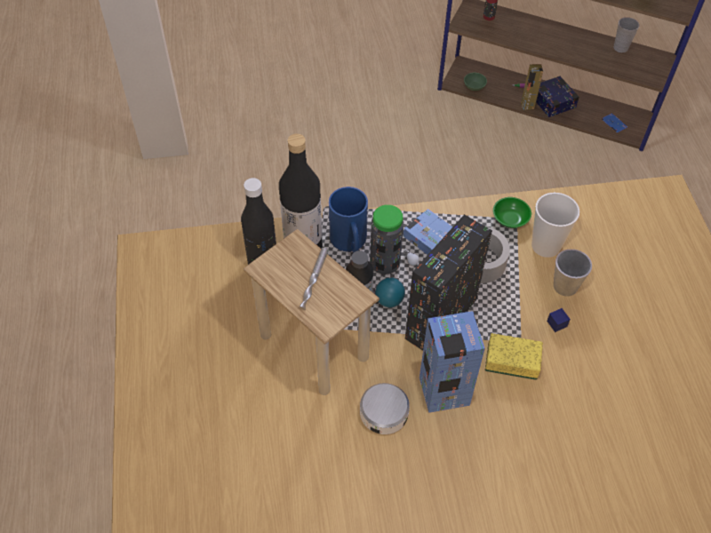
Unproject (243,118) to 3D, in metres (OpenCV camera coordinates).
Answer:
(-0.423, -0.556, 3.228)

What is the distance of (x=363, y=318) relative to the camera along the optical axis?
1438 millimetres

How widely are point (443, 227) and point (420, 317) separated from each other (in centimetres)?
27.5

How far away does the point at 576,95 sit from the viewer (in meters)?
3.220

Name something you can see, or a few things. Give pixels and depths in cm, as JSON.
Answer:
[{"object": "ball", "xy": [390, 292], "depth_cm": 158.5}, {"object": "box", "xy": [427, 231], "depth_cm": 170.0}]

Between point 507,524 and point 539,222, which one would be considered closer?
point 507,524

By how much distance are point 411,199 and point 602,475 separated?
168.8 cm

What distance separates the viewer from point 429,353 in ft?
4.620

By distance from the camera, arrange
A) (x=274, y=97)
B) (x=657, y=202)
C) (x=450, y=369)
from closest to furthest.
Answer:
1. (x=450, y=369)
2. (x=657, y=202)
3. (x=274, y=97)

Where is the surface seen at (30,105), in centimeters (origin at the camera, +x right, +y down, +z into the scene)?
(-123.3, -61.2, 325.8)

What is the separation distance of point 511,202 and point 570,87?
165.5 cm

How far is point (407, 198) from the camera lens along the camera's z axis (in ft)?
9.871

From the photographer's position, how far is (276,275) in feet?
4.654

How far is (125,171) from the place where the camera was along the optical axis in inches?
120.88

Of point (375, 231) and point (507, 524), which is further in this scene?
point (375, 231)

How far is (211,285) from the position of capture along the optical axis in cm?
165.4

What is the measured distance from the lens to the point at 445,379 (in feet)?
4.623

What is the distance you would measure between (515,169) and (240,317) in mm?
1738
